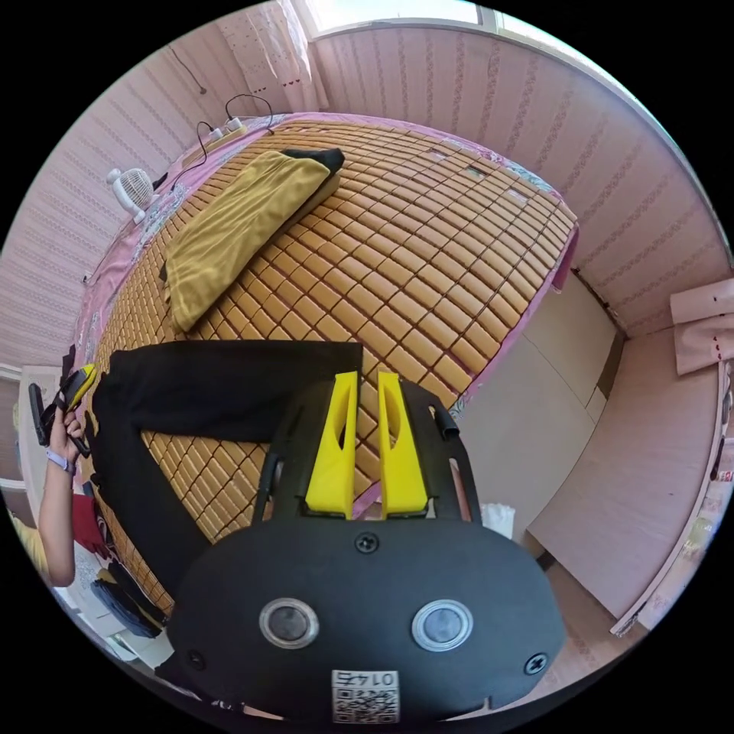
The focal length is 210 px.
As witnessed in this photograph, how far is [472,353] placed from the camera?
20.8 centimetres

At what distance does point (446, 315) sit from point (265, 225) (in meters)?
0.26

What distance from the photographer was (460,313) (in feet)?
0.70

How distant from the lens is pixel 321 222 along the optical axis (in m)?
0.26

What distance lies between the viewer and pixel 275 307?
24.8 centimetres

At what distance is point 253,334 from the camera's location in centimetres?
24.8

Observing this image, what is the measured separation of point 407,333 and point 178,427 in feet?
1.18

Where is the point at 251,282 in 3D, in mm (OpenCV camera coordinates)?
(-165, -127, 260)

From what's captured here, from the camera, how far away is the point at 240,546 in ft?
0.13

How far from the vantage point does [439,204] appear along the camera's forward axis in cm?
23.5

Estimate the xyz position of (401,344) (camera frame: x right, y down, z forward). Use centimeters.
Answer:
(3.5, -3.0, 22.0)

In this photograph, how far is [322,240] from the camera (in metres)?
0.25

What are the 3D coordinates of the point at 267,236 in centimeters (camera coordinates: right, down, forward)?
(-13.5, -18.2, 23.4)

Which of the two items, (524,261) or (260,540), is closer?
(260,540)

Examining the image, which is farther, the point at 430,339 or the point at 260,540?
the point at 430,339

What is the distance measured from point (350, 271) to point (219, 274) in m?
0.18

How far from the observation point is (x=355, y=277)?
237mm

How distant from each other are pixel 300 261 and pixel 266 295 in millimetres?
63

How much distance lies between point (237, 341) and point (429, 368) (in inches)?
9.33

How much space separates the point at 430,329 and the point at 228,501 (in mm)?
343
